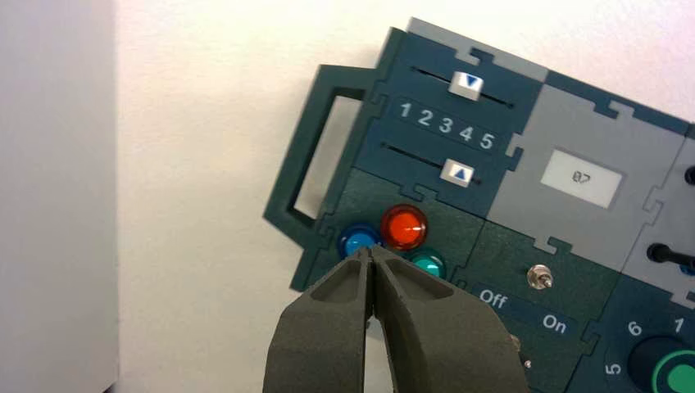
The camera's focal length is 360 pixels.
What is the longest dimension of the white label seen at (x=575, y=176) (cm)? 4.6 cm
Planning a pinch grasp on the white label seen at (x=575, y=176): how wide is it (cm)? 2.3 cm
